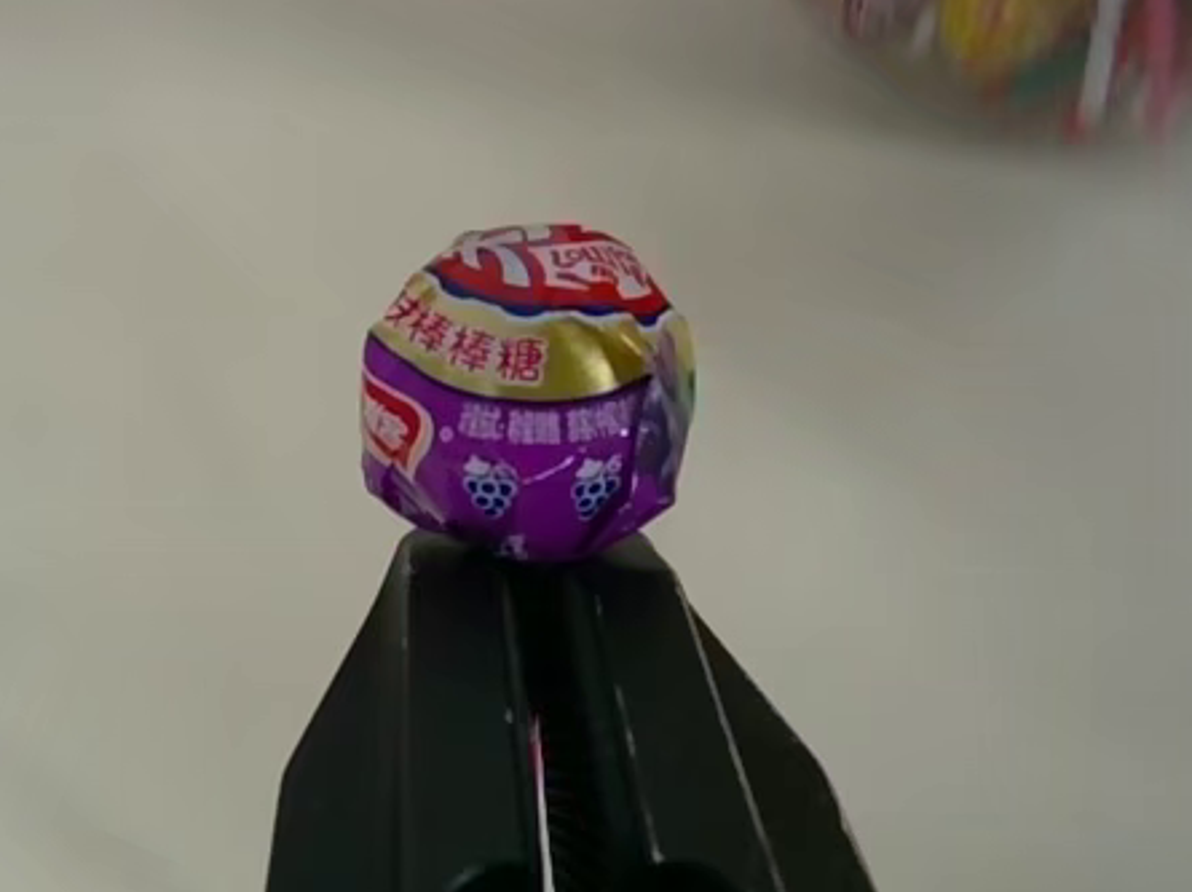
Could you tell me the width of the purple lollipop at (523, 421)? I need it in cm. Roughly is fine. ~3 cm
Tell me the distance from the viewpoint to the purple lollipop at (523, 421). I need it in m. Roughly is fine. ~0.08 m
